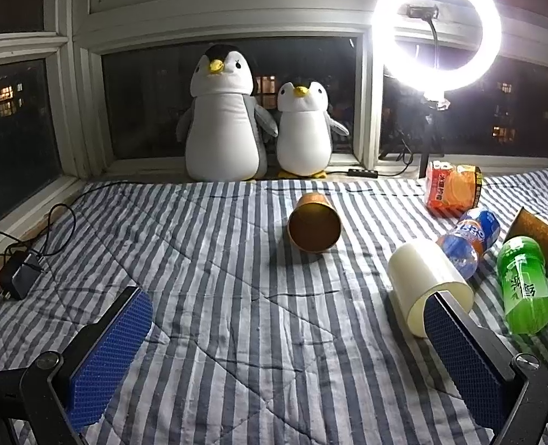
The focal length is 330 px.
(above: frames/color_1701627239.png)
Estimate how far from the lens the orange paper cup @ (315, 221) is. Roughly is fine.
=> 46 centimetres
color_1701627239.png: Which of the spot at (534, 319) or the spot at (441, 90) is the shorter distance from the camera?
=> the spot at (534, 319)
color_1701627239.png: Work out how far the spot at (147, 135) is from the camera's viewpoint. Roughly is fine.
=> 82 centimetres
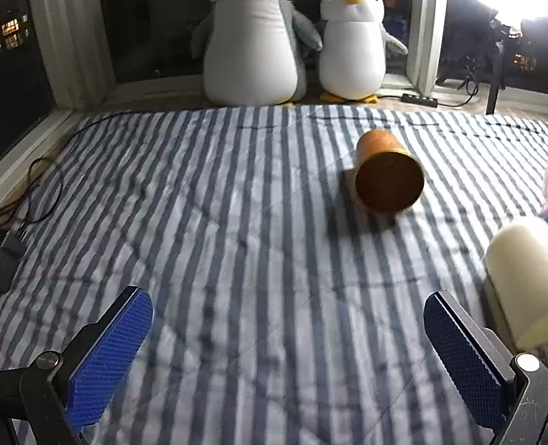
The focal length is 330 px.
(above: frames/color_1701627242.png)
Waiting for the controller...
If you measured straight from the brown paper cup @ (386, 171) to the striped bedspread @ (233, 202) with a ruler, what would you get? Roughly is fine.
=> 17 centimetres
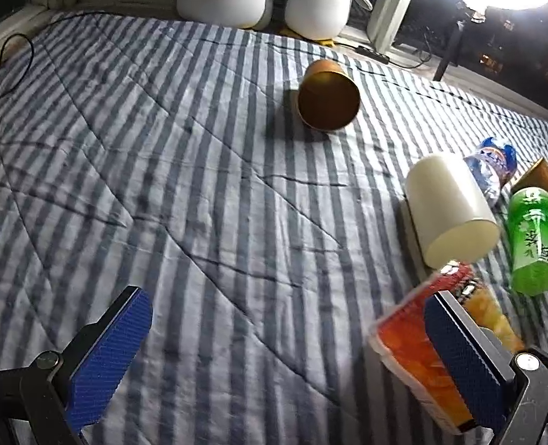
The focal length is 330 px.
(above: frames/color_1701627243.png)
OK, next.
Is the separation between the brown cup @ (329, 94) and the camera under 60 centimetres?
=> yes
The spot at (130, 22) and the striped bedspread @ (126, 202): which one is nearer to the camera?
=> the striped bedspread @ (126, 202)
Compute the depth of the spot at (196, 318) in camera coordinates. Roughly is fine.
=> 22 centimetres
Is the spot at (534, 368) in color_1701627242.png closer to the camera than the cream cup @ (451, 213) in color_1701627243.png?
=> yes
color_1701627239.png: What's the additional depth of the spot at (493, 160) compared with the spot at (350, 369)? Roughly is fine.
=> 49 centimetres
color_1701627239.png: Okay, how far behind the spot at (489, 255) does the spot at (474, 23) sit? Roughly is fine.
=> 14 centimetres
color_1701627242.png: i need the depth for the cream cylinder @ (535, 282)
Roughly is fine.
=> 19 centimetres
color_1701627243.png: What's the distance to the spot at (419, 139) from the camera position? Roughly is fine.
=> 42 centimetres
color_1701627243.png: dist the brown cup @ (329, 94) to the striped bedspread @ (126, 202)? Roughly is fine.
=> 24 centimetres
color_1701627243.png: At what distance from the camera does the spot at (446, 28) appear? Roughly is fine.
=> 55 centimetres
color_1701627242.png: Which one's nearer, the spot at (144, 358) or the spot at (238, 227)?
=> the spot at (144, 358)
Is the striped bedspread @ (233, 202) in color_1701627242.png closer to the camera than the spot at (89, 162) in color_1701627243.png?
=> no
